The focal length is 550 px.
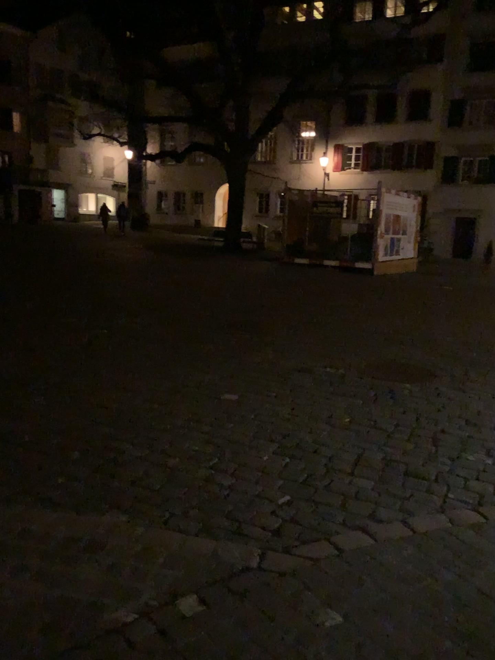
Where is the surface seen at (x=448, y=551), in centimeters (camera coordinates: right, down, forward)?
(89, 101, 242)

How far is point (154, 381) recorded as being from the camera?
470cm

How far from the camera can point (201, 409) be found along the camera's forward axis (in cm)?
411

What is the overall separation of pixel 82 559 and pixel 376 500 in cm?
150

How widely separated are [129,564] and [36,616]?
1.37ft

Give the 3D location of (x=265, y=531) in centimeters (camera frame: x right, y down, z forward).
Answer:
(9, 99, 259)

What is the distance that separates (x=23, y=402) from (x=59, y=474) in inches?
48.7

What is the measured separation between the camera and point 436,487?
3029mm

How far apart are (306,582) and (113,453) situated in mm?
1551

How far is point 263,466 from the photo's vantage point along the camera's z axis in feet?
10.7

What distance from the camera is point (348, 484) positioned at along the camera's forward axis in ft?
10.1

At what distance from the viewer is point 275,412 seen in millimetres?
4137

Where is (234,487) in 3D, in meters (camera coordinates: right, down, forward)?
(-0.07, 0.90, 3.01)

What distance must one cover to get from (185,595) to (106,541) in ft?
1.68

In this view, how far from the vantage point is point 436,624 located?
197cm

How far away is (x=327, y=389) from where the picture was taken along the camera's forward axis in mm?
4711

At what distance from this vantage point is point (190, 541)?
247cm
